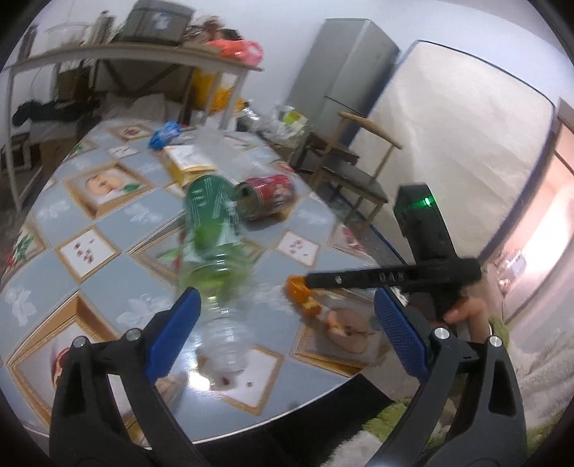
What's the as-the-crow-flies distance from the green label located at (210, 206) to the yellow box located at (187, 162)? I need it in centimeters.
18 cm
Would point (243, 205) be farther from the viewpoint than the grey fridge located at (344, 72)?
No
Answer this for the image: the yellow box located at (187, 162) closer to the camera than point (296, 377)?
No
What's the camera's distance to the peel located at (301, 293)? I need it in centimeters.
25 cm
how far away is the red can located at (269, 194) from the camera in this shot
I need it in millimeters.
315 mm
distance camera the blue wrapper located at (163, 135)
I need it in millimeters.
400 mm
